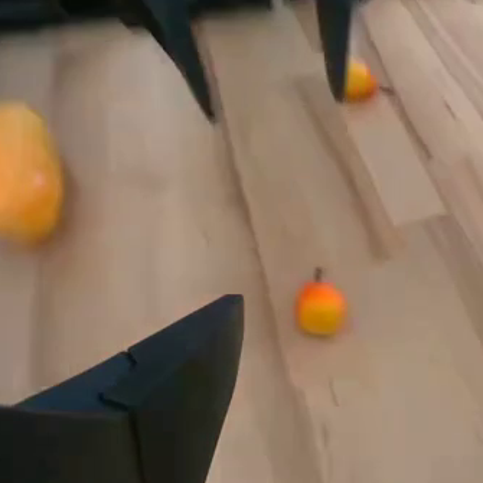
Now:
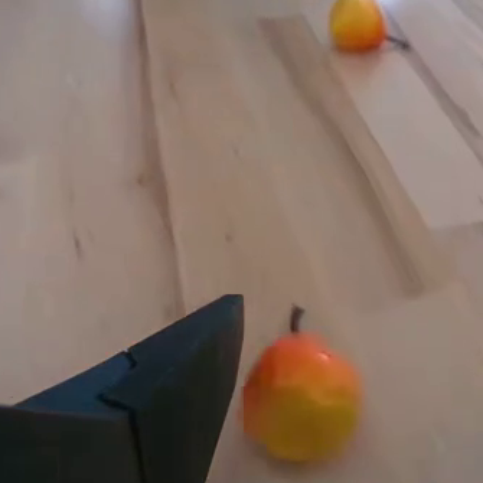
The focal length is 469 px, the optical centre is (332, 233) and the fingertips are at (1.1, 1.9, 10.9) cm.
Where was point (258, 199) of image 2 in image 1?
[297, 209]
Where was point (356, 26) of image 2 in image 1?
[358, 84]
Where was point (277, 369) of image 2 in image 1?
[308, 296]
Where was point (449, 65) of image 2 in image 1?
[419, 105]
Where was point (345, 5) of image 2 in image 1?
[351, 67]
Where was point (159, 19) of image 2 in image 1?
[230, 90]
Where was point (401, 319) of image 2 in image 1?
[373, 273]
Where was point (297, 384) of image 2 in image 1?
[317, 301]
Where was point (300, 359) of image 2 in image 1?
[318, 291]
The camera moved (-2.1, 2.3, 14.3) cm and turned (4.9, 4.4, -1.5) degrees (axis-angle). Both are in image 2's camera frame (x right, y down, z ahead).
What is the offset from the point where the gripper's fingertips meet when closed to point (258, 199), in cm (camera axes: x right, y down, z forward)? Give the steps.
In image 1: (297, 209)
Lens distortion: small
With the camera's turn undone = (297, 209) rotated by (-4.9, -4.4, 1.5) degrees = (261, 248)
Parallax in y = 248 - 199 = 49 px
Pixels from centre = 248 - 233 = 15 px
Depth = (focal length · move down - pixels from centre · move ahead) / parallax = (469 · 2.3 - 15 · 14.3) / 49 = (1078.7 - 214.5) / 49 = 864.2 / 49 = 17.6 cm
Right of the camera = (x - centre x) · depth / focal length = (258 - 332) · 17.6 / 469 = -2.8 cm
Down from the camera = (y - centre y) · depth / focal length = (199 - 233) · 17.6 / 469 = -1.3 cm
Offset = (right, down, depth) - fingertips = (-2.8, -1.3, 17.6) - (1.1, 1.9, 10.9) = (-3.9, -3.2, 6.7) cm
Would closing now pinch that exact spot? no
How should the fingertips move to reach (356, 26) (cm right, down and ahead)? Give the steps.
In image 1: (358, 84)
Lens distortion: small
With the camera's turn undone = (358, 84) rotated by (-4.9, -4.4, 1.5) degrees = (325, 128)
Parallax in y = 128 - 26 = 102 px
Pixels from centre = 128 - 233 = -105 px
Depth = (focal length · move down - pixels from centre · move ahead) / parallax = (469 · 2.3 - (-105) · 14.3) / 102 = (1078.7 - (-1501.5)) / 102 = 2580.2 / 102 = 25.3 cm
Right of the camera = (x - centre x) · depth / focal length = (356 - 332) · 25.3 / 469 = 1.3 cm
Down from the camera = (y - centre y) · depth / focal length = (26 - 233) · 25.3 / 469 = -11.2 cm
Offset = (right, down, depth) - fingertips = (1.3, -11.2, 25.3) - (1.1, 1.9, 10.9) = (0.2, -13.1, 14.4) cm
Would closing now pinch that exact spot? no
